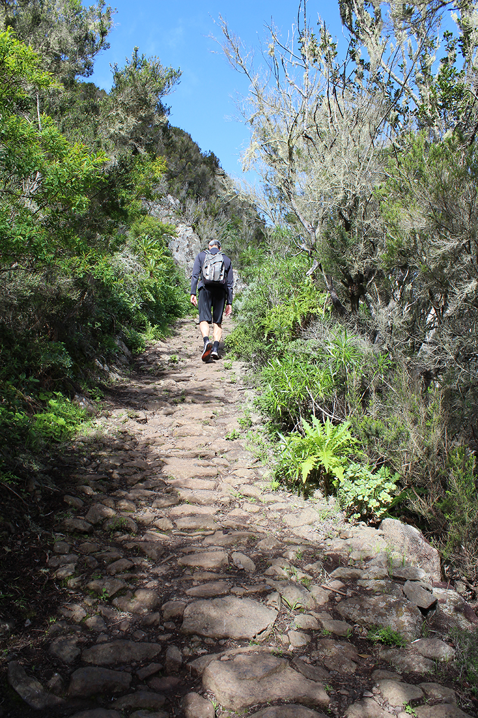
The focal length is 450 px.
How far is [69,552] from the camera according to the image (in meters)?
2.66

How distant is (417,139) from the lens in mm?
3938

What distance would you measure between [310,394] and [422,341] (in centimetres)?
121

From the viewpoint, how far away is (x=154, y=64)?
1015 cm

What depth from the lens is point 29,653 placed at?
1.93m

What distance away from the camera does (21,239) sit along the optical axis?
299 cm

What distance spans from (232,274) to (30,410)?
13.8 ft

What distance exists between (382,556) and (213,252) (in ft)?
18.1

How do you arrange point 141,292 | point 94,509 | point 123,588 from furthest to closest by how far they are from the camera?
1. point 141,292
2. point 94,509
3. point 123,588

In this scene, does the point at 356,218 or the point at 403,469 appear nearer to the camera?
the point at 403,469

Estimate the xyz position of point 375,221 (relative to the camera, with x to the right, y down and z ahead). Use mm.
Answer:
(1565, -1578, 5191)

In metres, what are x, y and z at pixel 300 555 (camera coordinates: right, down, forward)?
(0.40, 1.27, 2.93)

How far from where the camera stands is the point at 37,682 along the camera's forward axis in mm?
1767

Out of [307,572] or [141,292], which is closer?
[307,572]

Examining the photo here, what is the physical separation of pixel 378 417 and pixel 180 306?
922cm

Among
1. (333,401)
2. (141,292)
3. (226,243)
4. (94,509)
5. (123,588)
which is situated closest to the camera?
(123,588)

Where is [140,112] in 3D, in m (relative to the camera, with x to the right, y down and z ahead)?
(-2.11, -5.27, 9.70)

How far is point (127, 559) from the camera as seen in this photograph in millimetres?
2684

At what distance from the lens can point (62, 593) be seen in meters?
2.34

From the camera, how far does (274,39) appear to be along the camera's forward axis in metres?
6.07

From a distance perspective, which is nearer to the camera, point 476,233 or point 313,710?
point 313,710

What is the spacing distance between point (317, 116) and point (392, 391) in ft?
14.4

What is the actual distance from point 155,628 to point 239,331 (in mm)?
6438
